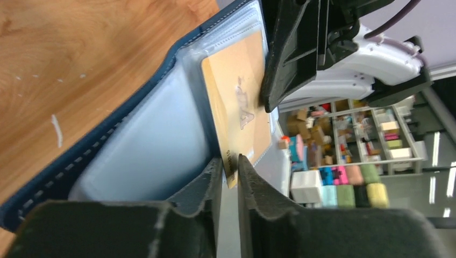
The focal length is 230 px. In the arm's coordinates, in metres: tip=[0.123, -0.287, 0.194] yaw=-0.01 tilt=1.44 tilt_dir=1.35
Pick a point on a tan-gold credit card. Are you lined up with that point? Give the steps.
Tan-gold credit card: at (236, 102)
Going straight down, the gripper lands at: (73, 185)
Gap right in the image: about -0.023 m (as if seen from straight overhead; perspective puts the point's pixel right of the landing spot)
Gap up in the image: about 0.024 m
Image right, in the arm's axes = (cos(yaw), sin(yaw)) = (cos(-0.01), sin(-0.01)) = (1.000, -0.010)
Image up, in the arm's axes = (-sin(yaw), cos(yaw)) = (0.010, 1.000)
Move = gap right * image right + gap up * image up = -0.023 * (1.000, -0.010) + 0.024 * (0.010, 1.000) = (-0.023, 0.024) m
New position = tip + move = (0.123, -0.287) + (-0.023, 0.024) = (0.100, -0.263) m
Length of the move = sqrt((-0.023)^2 + 0.024^2) = 0.033 m
Lined up (within 0.02 m)? 0.033 >= 0.02, so no
